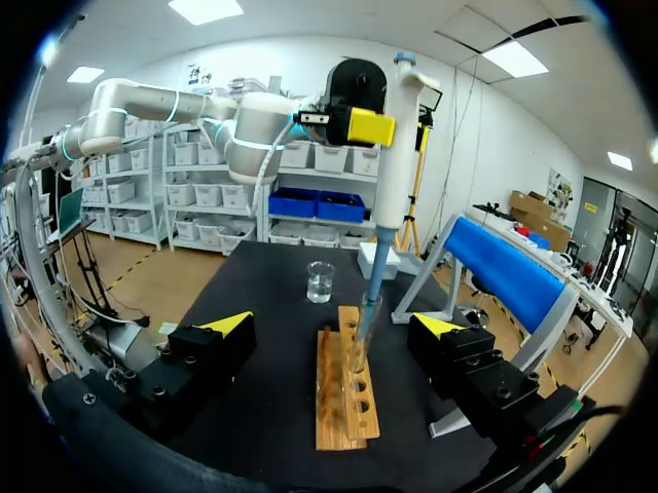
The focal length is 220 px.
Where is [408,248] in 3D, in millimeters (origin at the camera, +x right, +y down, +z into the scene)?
(923, 99, 2560)

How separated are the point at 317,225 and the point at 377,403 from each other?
6.959ft

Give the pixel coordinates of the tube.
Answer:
(360, 340)

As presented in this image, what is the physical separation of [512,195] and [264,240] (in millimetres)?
3368

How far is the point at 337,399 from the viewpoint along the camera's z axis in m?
0.262

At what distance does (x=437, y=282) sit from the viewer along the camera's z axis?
0.640 m

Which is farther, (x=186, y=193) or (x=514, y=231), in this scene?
(x=186, y=193)

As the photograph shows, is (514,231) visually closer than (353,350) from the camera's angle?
No

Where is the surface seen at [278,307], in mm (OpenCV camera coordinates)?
(-128, 156, 474)

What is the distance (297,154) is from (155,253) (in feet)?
6.496

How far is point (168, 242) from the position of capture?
2160mm

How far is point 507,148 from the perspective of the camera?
217.7 centimetres

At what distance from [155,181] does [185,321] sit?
284.8 centimetres

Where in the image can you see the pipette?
[396,154]

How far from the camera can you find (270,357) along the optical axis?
0.339m

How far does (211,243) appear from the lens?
78.95 inches

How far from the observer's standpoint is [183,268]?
1767mm

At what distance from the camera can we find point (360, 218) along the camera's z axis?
1.891 m
